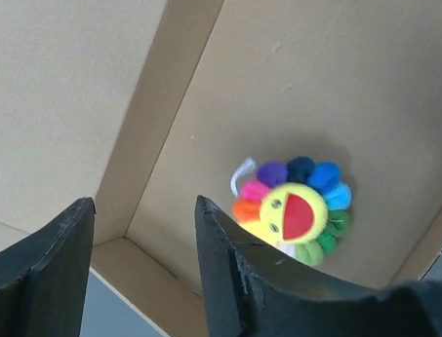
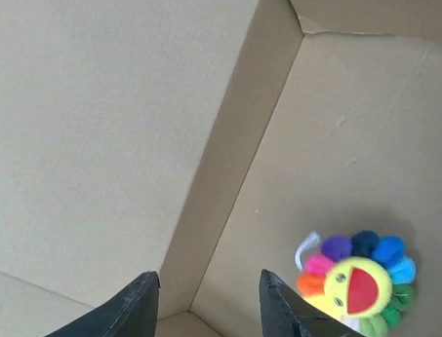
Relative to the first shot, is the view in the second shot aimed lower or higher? Higher.
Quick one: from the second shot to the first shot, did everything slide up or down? Up.
